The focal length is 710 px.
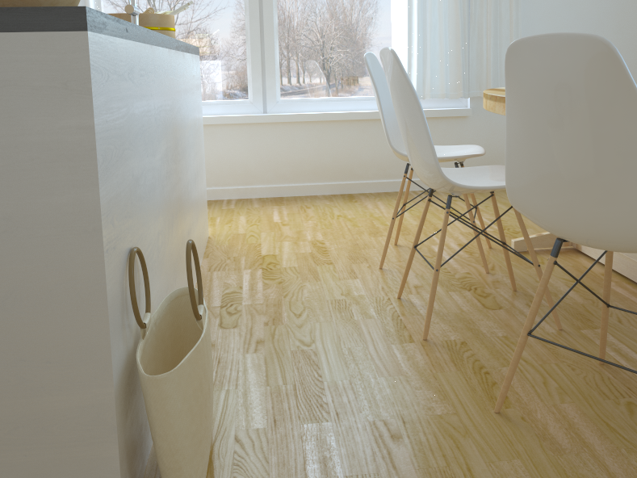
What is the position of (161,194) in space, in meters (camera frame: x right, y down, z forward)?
(-0.43, -0.12, 1.98)

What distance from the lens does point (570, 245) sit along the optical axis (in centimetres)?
320

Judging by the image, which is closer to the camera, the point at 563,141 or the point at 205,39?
the point at 563,141

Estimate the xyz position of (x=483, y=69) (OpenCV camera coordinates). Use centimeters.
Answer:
(107, -111, 454)

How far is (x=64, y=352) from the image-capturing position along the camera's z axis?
1.28 m

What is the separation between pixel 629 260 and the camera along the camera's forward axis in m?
2.70

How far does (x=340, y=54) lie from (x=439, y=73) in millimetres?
668

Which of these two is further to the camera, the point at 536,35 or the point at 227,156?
the point at 227,156

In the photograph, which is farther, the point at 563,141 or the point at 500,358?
the point at 500,358

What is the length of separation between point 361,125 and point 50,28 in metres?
3.60

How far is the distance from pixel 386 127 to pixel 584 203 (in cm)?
147

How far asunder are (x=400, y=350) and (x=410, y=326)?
0.66 feet

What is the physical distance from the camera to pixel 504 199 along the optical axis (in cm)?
437

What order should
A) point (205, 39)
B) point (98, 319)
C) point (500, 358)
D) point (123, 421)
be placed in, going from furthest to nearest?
point (205, 39) → point (500, 358) → point (123, 421) → point (98, 319)

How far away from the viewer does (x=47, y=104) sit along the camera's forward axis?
118 centimetres

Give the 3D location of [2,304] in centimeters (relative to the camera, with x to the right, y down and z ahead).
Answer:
(-53, 11, 125)

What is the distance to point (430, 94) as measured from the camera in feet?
14.8

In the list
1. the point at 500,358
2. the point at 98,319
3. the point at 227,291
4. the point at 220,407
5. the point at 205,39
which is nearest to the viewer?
the point at 98,319

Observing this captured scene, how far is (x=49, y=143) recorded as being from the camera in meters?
1.19

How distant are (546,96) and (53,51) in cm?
93

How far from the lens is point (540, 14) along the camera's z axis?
4.58 m

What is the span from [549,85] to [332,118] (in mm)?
3231

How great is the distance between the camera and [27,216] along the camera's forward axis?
3.99 feet
